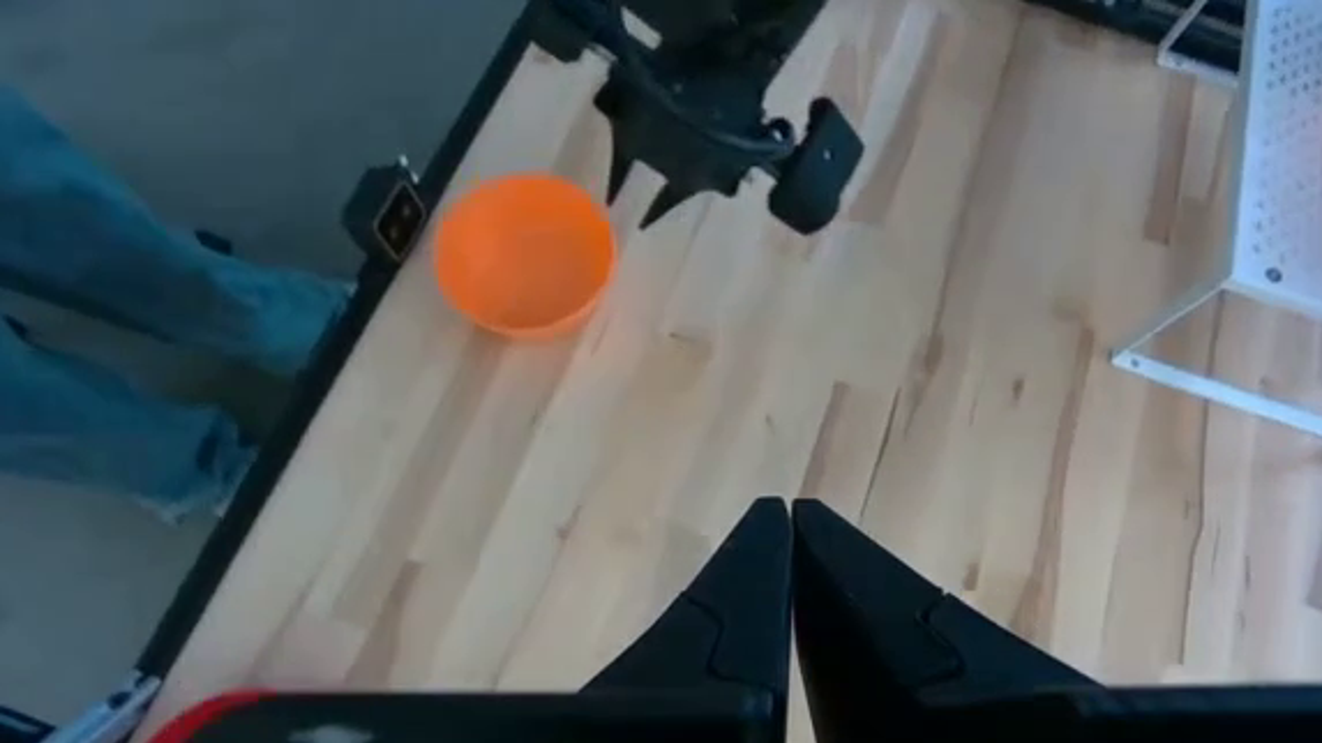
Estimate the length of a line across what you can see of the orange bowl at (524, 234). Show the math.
Real size: about 11.7 cm
Edges: (434, 256), (614, 256)
Size in the image = 614 - 434 = 180 px
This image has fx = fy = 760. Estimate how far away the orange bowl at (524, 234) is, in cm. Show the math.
Depth = focal length * real size / size in the image = 760 * 11.7 / 180 = 49.4 cm
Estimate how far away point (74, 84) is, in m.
1.486
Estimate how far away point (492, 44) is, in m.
1.592
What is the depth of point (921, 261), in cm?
57.2
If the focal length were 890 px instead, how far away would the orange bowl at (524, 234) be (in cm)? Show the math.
Depth = focal length * real size / size in the image = 890 * 11.7 / 180 = 57.9 cm
